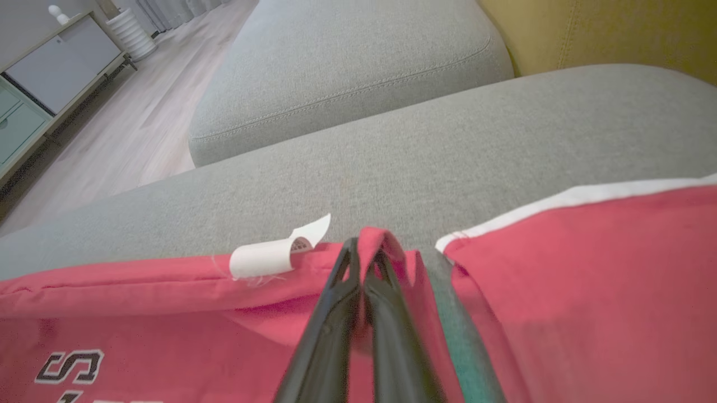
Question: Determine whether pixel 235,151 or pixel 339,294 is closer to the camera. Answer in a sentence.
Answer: It's pixel 339,294.

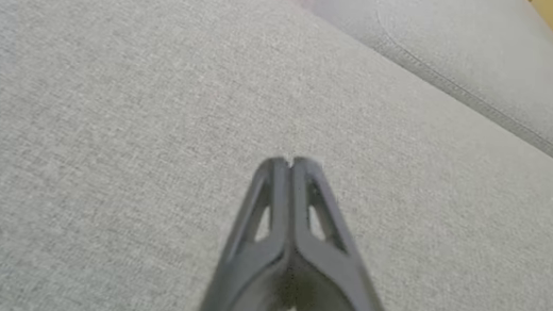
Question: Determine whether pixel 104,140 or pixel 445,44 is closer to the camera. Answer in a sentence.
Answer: It's pixel 104,140.

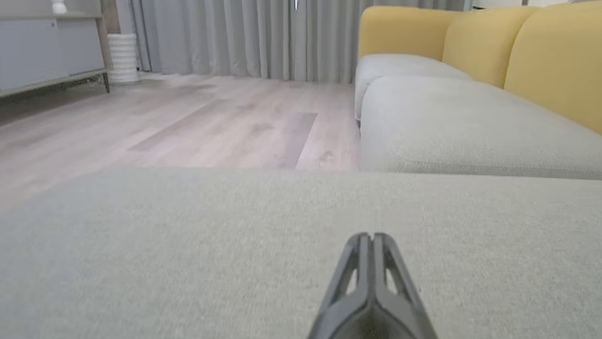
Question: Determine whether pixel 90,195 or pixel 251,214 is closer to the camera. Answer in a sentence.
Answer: It's pixel 251,214.

